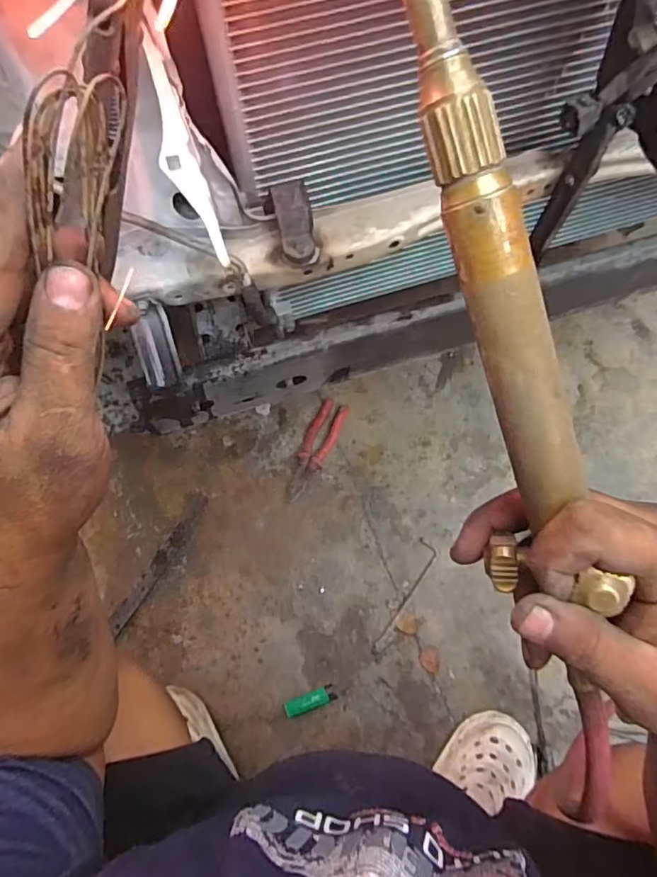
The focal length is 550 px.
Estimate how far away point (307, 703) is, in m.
0.852
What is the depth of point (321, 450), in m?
0.971
